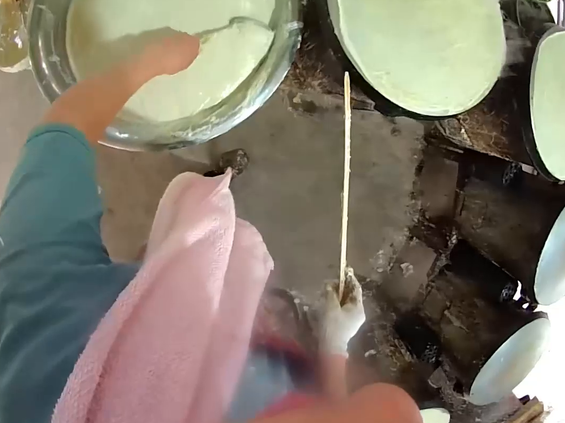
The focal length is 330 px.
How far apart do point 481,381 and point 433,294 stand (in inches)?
16.21

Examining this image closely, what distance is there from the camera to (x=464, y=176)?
107.8 cm

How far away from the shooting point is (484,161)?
950 mm

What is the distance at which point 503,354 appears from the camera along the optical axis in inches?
31.15

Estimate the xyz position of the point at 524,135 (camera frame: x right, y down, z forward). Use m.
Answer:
(0.553, -0.166, 0.575)

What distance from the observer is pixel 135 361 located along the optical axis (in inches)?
6.10

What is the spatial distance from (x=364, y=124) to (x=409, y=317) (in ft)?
2.682

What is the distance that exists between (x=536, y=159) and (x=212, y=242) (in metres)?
0.757

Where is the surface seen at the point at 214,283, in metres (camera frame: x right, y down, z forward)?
(-0.052, 0.056, 0.244)

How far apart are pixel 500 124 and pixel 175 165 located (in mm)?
1128

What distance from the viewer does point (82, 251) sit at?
0.640ft

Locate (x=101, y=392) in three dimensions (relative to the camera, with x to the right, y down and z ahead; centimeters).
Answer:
(-9.6, 10.0, 13.7)

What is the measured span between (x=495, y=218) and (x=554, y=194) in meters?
0.279

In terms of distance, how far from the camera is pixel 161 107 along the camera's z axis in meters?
0.618

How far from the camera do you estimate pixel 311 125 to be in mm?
1263

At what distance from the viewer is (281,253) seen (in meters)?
1.453

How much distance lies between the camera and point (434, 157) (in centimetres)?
144.1
